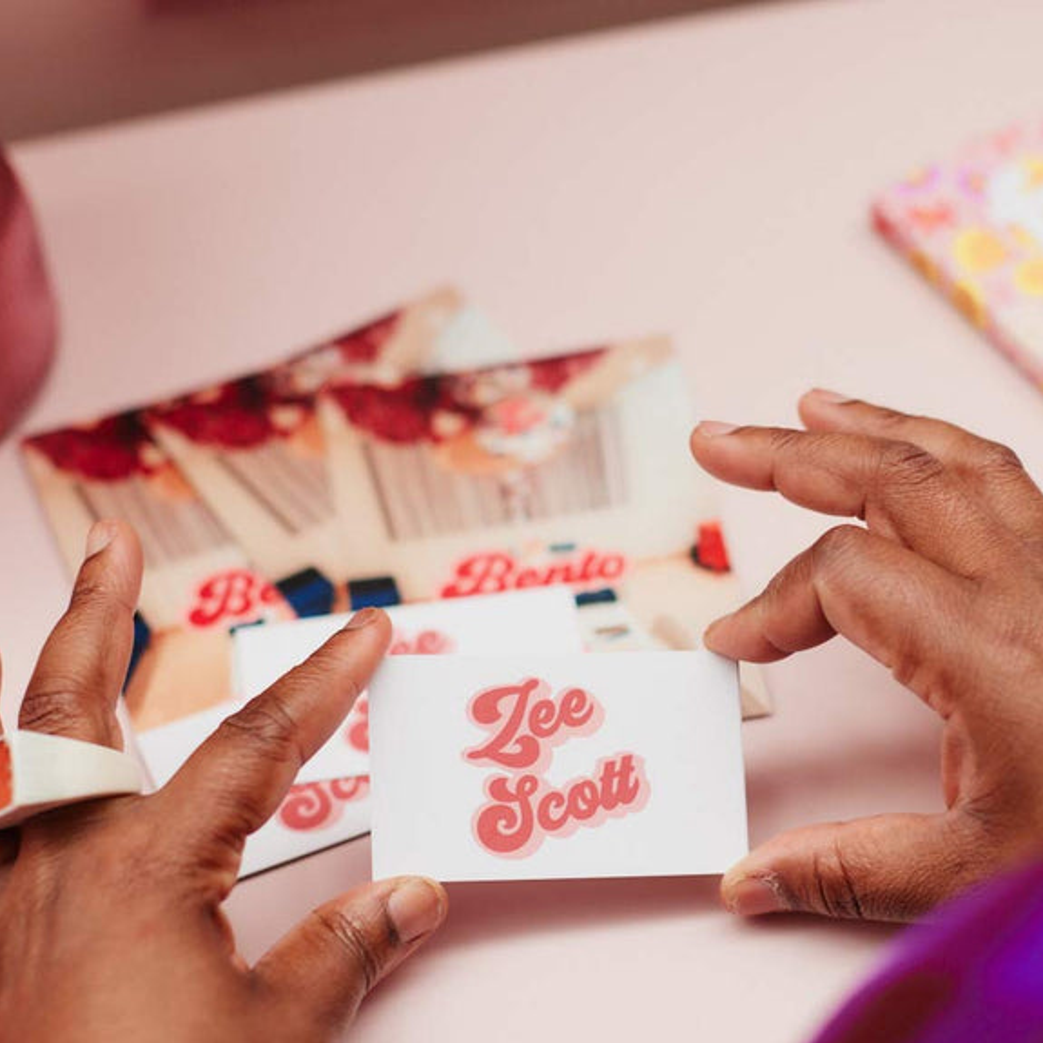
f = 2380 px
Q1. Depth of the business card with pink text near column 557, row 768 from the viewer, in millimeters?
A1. roughly 570 mm

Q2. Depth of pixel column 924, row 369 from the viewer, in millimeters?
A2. roughly 682 mm

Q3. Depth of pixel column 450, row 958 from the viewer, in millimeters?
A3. roughly 564 mm

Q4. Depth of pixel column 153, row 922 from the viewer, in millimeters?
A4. roughly 524 mm

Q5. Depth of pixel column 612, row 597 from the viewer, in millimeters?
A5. roughly 631 mm

